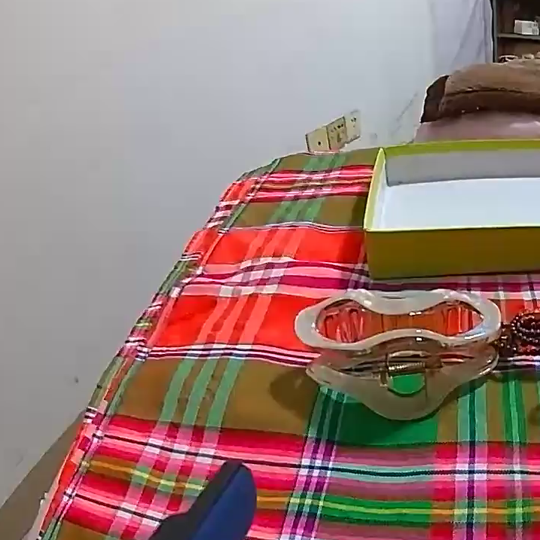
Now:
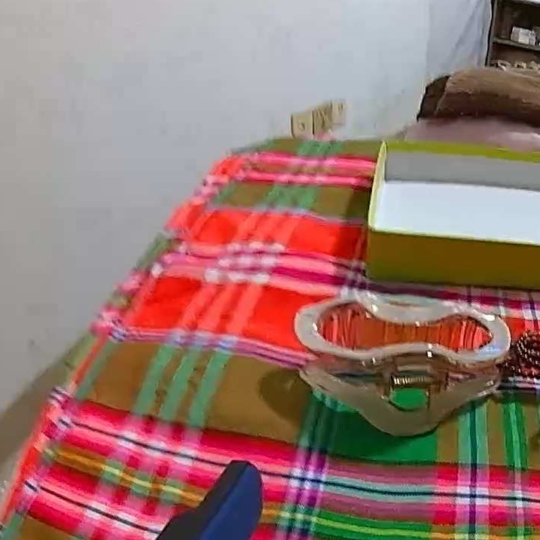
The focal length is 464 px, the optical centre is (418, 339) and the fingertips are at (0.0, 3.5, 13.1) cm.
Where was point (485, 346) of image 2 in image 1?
[476, 327]
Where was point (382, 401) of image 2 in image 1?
[382, 389]
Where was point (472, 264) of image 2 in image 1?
[472, 253]
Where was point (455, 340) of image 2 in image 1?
[448, 325]
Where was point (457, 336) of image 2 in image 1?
[454, 322]
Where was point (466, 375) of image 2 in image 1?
[464, 358]
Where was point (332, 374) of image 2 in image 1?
[336, 369]
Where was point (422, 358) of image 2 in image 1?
[411, 343]
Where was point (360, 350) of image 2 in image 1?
[354, 342]
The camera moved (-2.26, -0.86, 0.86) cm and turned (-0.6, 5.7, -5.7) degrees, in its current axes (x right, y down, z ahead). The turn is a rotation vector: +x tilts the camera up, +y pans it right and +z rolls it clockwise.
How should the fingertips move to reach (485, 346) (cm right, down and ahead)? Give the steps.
Match in image 1: (476, 327)
Lens distortion: small
Corrected for the turn = (476, 327) rotated by (0.6, -5.7, 5.7) degrees = (431, 326)
Parallax in x = 431 - 485 = -54 px
Pixels from centre = 431 - 418 = 13 px
Depth = (focal length * move right - pixels from centre * move ahead) / parallax = (464 * (-2.26) - 13 * 0.86) / (-54) = (-1048.64 - 11.18) / (-54) = -1059.82 / (-54) = 19.6 cm
Right of the camera = (x - centre x) * depth / focal length = (485 - 418) * 19.6 / 464 = 2.8 cm
Down from the camera = (y - centre y) * depth / focal length = (346 - 339) * 19.6 / 464 = 0.3 cm
From the fingertips = (right, down, depth) - fingertips = (2.8, 0.3, 19.6) - (0.0, 3.5, 13.1) = (2.8, -3.2, 6.5) cm
Between the fingers? no
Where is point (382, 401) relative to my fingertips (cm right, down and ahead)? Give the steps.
Match in image 1: (382, 389)
Lens distortion: small
Corrected for the turn = (382, 389) rotated by (0.6, -5.7, 5.7) degrees = (331, 379)
Parallax in x = 331 - 382 = -51 px
Pixels from centre = 331 - 418 = -87 px
Depth = (focal length * move right - pixels from centre * move ahead) / parallax = (464 * (-2.26) - (-87) * 0.86) / (-51) = (-1048.64 - (-74.82)) / (-51) = -973.82 / (-51) = 19.1 cm
Right of the camera = (x - centre x) * depth / focal length = (382 - 418) * 19.1 / 464 = -1.5 cm
Down from the camera = (y - centre y) * depth / focal length = (401 - 339) * 19.1 / 464 = 2.6 cm
From the fingertips = (right, down, depth) - fingertips = (-1.5, 2.6, 19.1) - (0.0, 3.5, 13.1) = (-1.5, -0.9, 6.0) cm
Between the fingers? no
